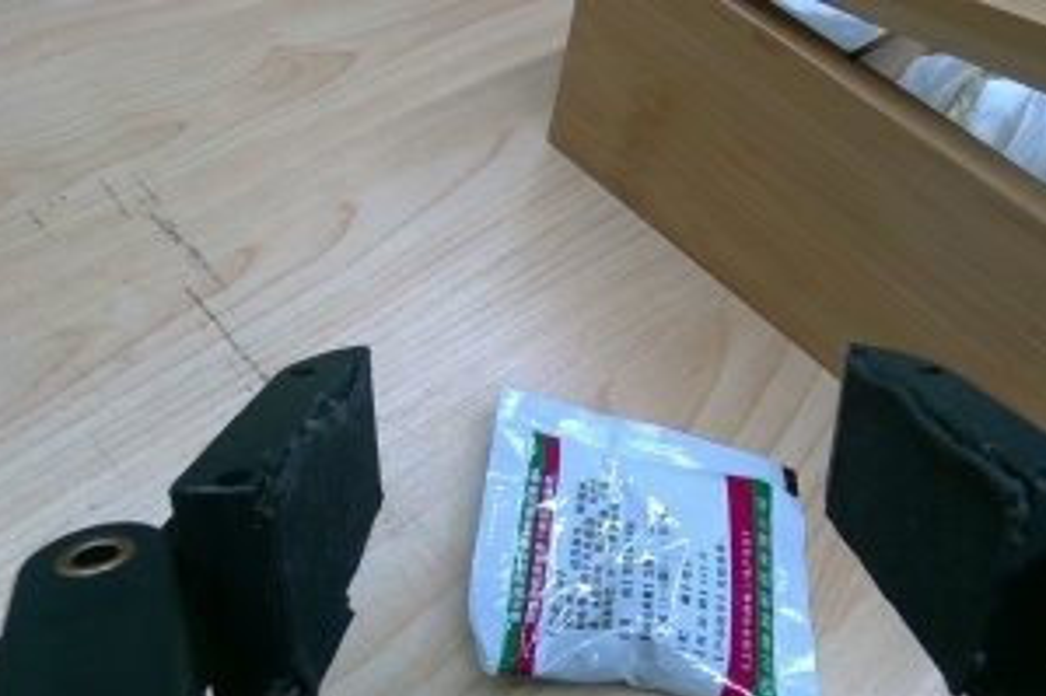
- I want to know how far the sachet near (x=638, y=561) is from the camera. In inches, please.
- 6.8 in.
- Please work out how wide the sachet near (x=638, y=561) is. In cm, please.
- 8.0 cm.
